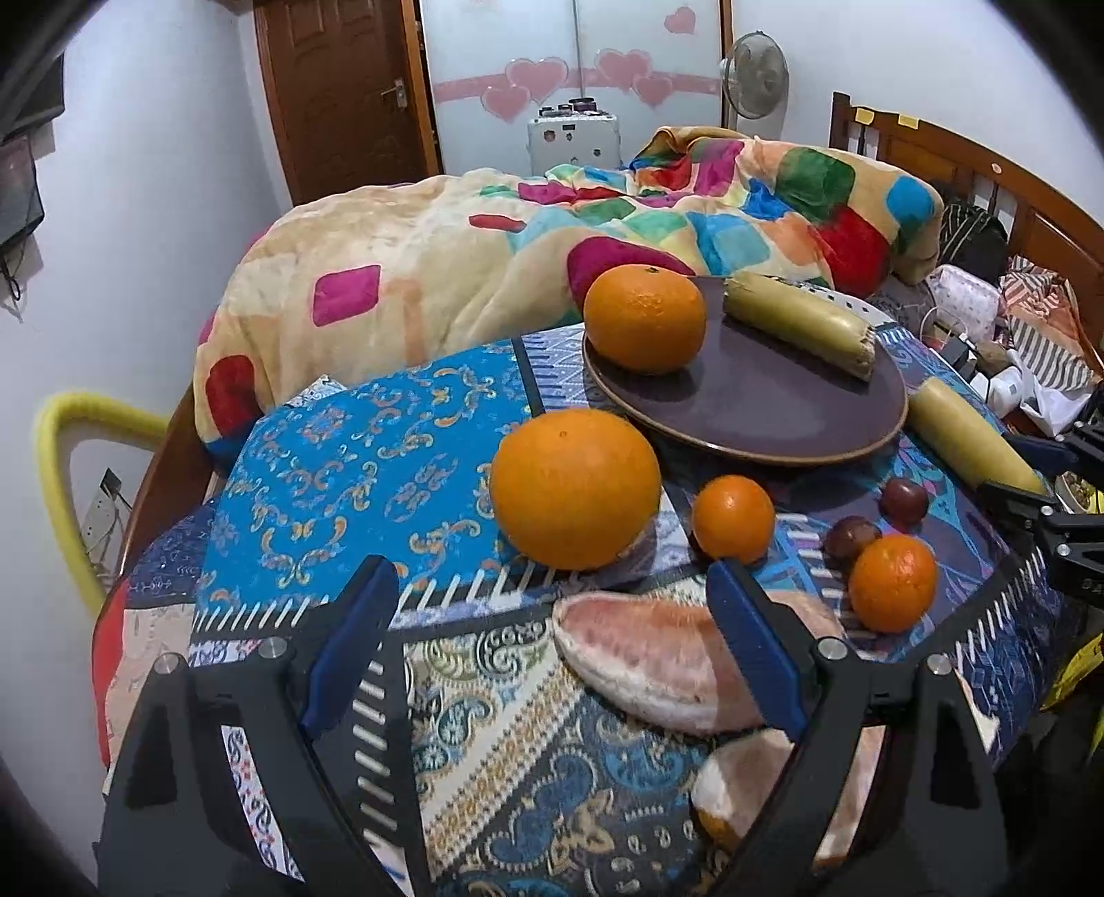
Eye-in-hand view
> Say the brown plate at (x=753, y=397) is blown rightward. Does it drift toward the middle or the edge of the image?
the edge
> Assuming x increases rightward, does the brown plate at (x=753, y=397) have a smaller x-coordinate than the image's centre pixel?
no
